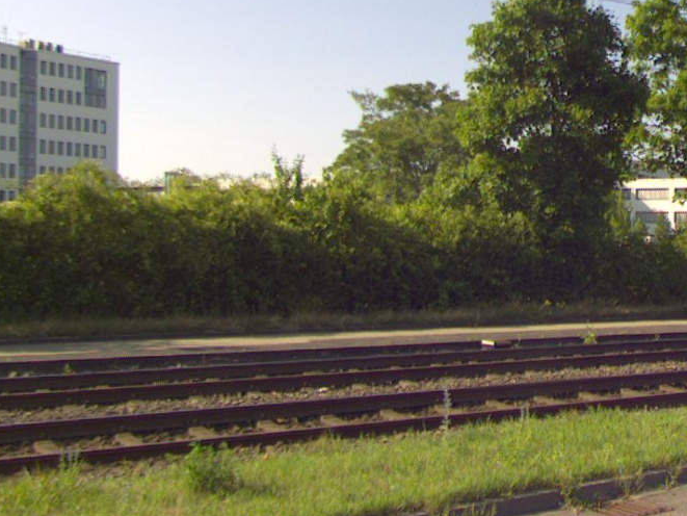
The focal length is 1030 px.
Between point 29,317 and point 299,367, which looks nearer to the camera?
point 299,367

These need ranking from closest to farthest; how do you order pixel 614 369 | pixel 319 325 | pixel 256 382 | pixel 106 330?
pixel 256 382
pixel 614 369
pixel 106 330
pixel 319 325

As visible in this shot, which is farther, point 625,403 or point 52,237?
point 52,237

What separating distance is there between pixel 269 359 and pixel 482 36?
13.1 m

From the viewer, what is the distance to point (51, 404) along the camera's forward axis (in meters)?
11.7

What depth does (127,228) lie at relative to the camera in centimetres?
2161

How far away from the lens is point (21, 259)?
68.3ft

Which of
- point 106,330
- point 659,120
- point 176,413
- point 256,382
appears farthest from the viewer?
point 659,120

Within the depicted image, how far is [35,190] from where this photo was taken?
21.0 meters

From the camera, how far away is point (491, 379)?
13.1 m

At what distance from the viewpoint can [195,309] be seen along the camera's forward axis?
2252 centimetres

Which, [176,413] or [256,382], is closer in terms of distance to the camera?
[176,413]

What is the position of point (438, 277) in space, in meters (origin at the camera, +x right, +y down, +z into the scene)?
(2.24, 0.44, 24.30)

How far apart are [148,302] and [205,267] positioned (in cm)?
126

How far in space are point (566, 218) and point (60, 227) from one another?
1222 cm

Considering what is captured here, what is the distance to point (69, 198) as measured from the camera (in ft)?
67.5

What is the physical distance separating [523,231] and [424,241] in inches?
116

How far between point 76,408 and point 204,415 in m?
1.79

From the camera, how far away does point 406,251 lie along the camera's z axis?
2432 centimetres

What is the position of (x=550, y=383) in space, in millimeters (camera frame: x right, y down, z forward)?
(2463, 1454, 12155)

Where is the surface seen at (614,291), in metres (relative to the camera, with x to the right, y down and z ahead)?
(7.40, 0.89, 27.54)

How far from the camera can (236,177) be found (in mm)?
24313

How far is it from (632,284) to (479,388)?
17.2 metres
